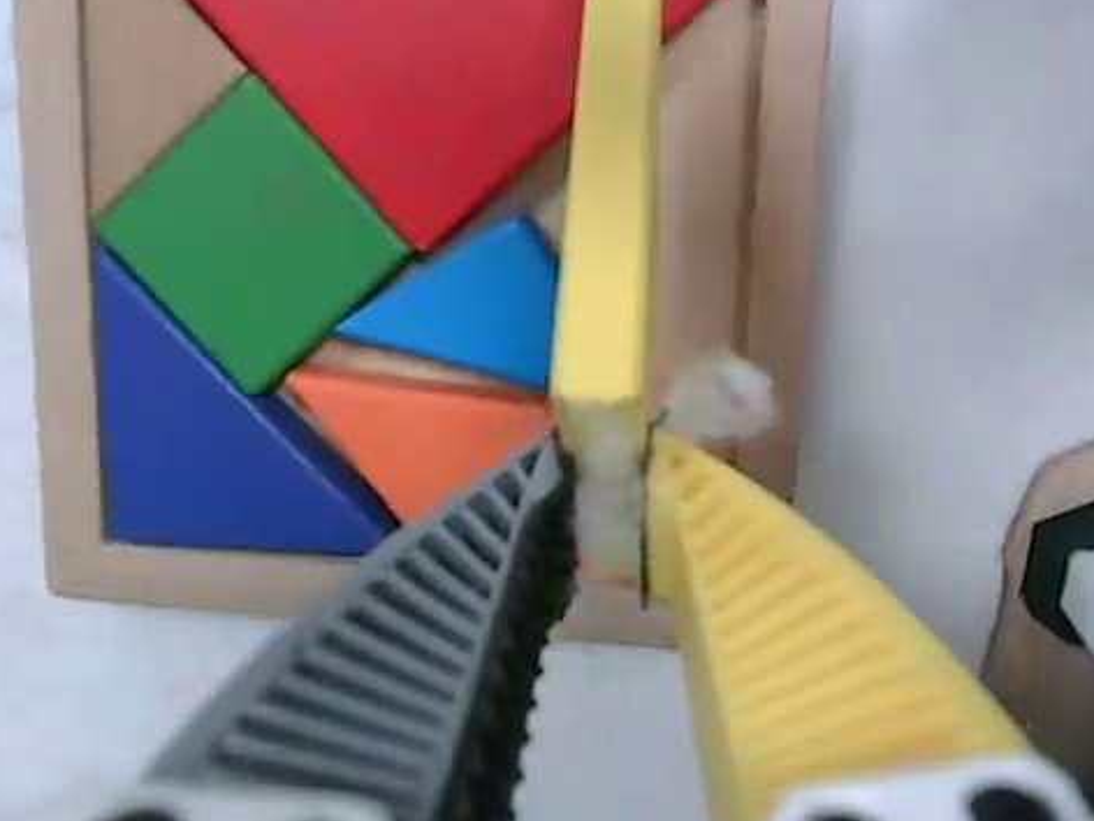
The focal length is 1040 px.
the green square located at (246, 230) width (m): 0.035
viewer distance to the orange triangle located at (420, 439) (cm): 16.2
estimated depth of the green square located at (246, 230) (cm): 15.7
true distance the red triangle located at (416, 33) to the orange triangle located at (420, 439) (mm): 61
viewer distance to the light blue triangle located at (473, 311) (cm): 15.8
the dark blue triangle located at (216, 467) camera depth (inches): 6.5
